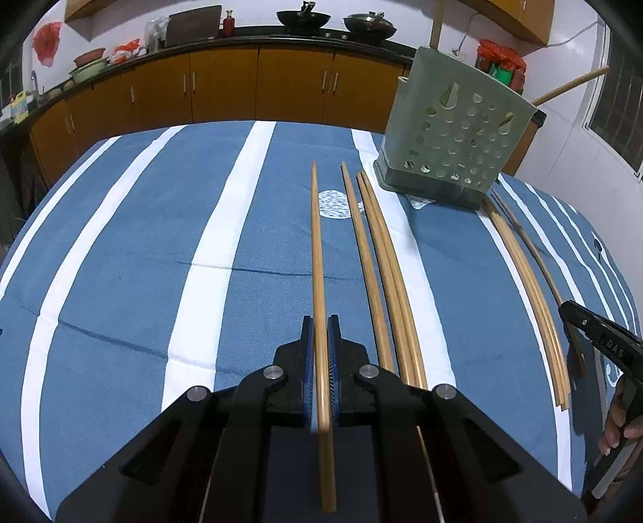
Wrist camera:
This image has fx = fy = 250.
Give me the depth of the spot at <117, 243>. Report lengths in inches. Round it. The camera is 6in from the spot at <117, 243>.
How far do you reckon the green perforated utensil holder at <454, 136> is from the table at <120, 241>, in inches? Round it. Approximately 12in.
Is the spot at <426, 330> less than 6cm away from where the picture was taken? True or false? False
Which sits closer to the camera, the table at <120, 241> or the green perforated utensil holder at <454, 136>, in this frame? That would be the table.
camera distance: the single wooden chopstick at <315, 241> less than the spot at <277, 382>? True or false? False
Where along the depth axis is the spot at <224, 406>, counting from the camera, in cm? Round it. Somewhere near 6cm.
